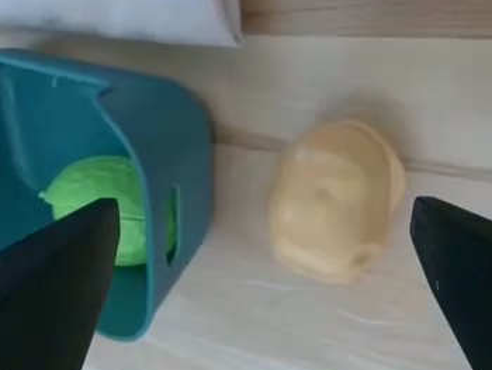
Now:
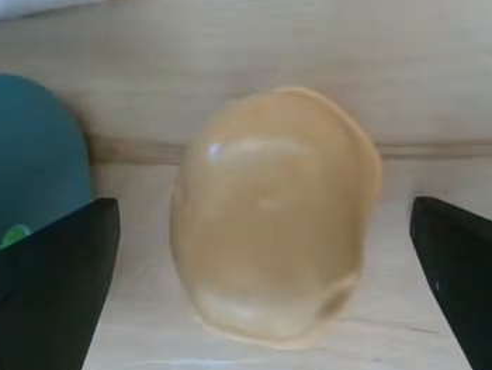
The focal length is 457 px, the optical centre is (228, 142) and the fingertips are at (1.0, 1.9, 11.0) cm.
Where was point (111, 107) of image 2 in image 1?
[231, 107]
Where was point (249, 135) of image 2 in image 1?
[323, 149]
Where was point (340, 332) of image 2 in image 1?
[364, 278]
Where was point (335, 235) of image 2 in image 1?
[367, 218]
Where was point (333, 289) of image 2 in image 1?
[362, 250]
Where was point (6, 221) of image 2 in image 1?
[170, 181]
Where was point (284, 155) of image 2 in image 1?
[342, 165]
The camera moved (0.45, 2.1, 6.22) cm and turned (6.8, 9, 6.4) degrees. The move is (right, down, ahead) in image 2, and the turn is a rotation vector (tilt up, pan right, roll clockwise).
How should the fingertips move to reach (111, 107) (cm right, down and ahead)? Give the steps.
In image 1: (231, 107)
Lens distortion: small
Without the rotation = (231, 107) rotated by (-6.8, -9, -6.4) degrees = (158, 165)
Parallax in y = 165 − 107 = 58 px
Pixels from centre = 165 − 142 = 23 px
Depth = (focal length × move down − pixels from centre × move ahead) ÷ parallax = (457 × 2.1 − 23 × 6.22) ÷ 58 = (959.7 − 143.06) ÷ 58 = 816.64 ÷ 58 = 14.1 cm
Right of the camera = (x − centre x) × depth ÷ focal length = (111 − 228) × 14.1 ÷ 457 = -3.6 cm
Down from the camera = (y − centre y) × depth ÷ focal length = (107 − 142) × 14.1 ÷ 457 = -1.1 cm
Offset = (right, down, depth) − fingertips = (-3.6, -1.1, 14.1) − (1.0, 1.9, 11.0) = (-4.6, -3.0, 3.1) cm
If I closed now, would that point be between the fingertips? no
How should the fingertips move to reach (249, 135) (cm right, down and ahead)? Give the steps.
In image 1: (323, 149)
Lens distortion: small
Without the rotation = (323, 149) rotated by (-6.8, -9, -6.4) degrees = (254, 196)
Parallax in y = 196 − 135 = 61 px
Pixels from centre = 196 − 142 = 54 px
Depth = (focal length × move down − pixels from centre × move ahead) ÷ parallax = (457 × 2.1 − 54 × 6.22) ÷ 61 = (959.7 − 335.88) ÷ 61 = 623.82 ÷ 61 = 10.2 cm
Right of the camera = (x − centre x) × depth ÷ focal length = (249 − 228) × 10.2 ÷ 457 = 0.5 cm
Down from the camera = (y − centre y) × depth ÷ focal length = (135 − 142) × 10.2 ÷ 457 = -0.2 cm
Offset = (right, down, depth) − fingertips = (0.5, -0.2, 10.2) − (1.0, 1.9, 11.0) = (-0.5, -2.1, -0.8) cm
If I closed now, would that point be between the fingertips? no
